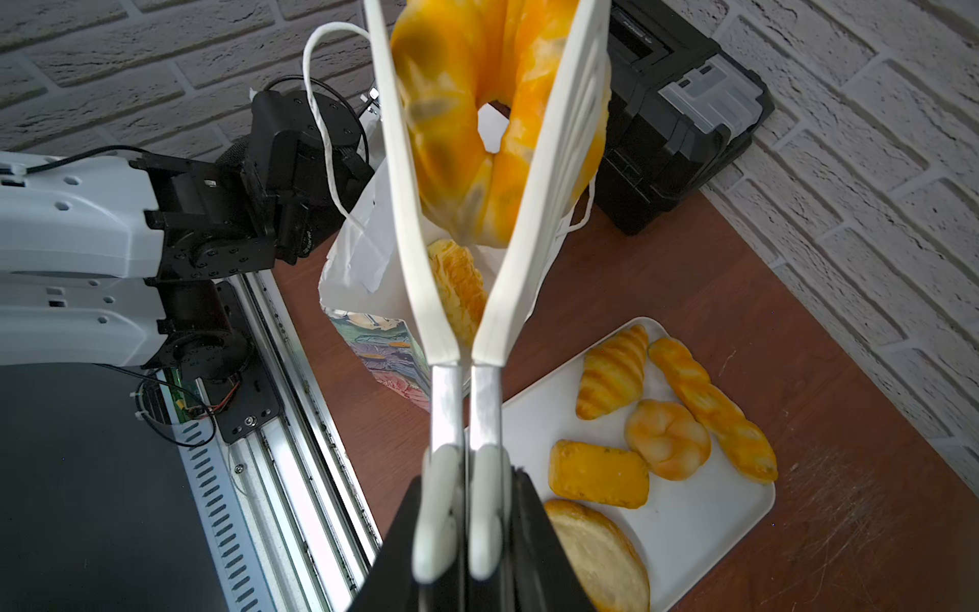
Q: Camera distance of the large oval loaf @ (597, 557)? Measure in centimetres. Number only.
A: 35.3
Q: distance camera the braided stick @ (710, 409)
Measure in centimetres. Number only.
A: 44.0
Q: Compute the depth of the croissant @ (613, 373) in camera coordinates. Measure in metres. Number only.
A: 0.436
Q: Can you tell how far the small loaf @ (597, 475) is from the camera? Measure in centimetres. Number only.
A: 39.3
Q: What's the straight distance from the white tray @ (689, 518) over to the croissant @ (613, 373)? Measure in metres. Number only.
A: 0.191
